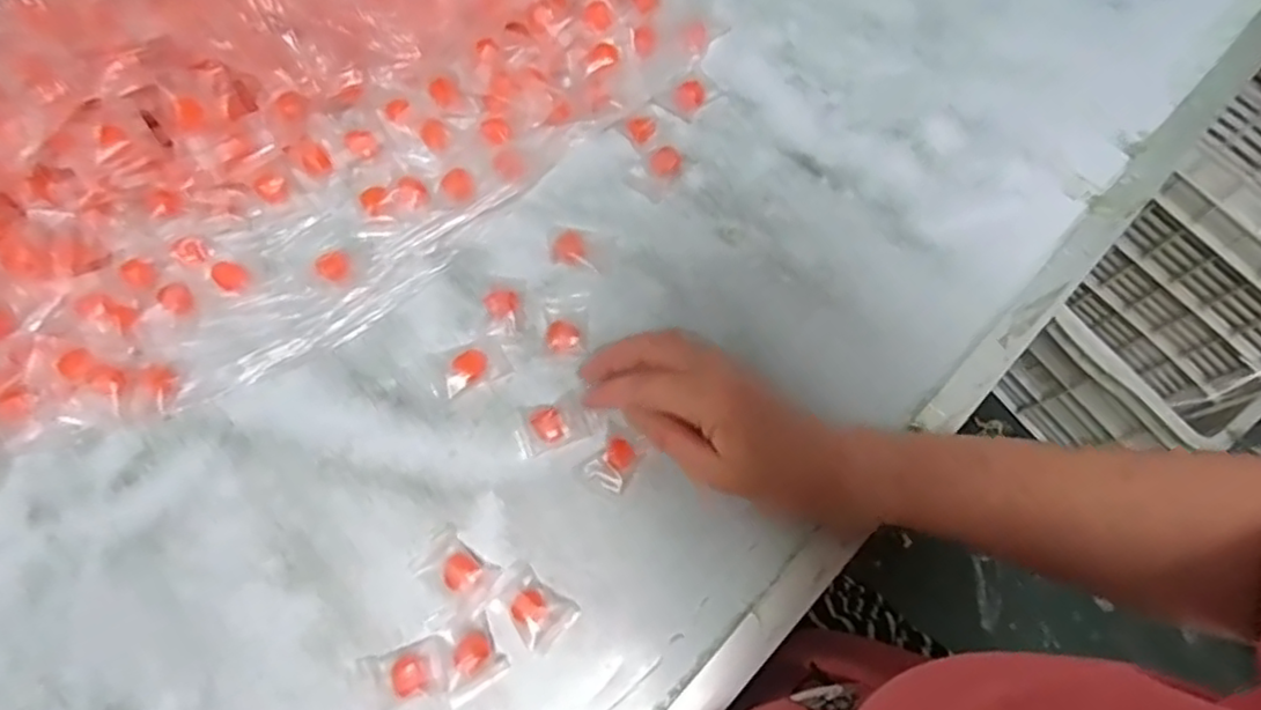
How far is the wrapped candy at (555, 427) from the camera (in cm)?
45.6
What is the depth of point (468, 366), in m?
0.459
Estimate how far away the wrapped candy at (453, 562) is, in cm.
42.7
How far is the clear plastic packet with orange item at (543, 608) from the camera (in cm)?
42.1
